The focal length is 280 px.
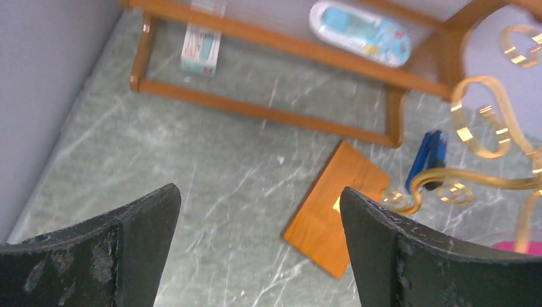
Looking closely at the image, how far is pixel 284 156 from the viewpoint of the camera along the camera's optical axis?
488mm

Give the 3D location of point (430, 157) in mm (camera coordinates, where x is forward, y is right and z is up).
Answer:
(539, 315, -5)

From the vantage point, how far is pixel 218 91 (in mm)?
478

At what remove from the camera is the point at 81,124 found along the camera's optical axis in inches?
15.97

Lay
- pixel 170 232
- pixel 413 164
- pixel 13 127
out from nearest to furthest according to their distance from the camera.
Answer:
pixel 170 232 → pixel 13 127 → pixel 413 164

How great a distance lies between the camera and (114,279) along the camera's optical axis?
0.086 meters

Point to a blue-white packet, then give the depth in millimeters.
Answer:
(361, 32), 395 millimeters

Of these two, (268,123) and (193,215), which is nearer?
(193,215)

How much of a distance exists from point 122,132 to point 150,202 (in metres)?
0.360

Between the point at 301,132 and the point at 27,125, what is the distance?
0.396 meters

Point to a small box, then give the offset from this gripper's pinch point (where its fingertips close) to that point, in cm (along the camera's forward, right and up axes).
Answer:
(201, 45), offset (28.4, -10.3, 19.1)

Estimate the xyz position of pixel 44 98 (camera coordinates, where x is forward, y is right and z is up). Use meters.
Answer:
(0.343, -0.284, 0.071)

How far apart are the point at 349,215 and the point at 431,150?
511mm

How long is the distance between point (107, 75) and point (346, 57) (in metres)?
0.367

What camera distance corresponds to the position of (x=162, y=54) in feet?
1.518

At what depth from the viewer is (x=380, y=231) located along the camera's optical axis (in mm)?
93

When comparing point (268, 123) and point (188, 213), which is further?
point (268, 123)

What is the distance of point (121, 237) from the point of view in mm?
89

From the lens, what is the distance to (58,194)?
14.83 inches
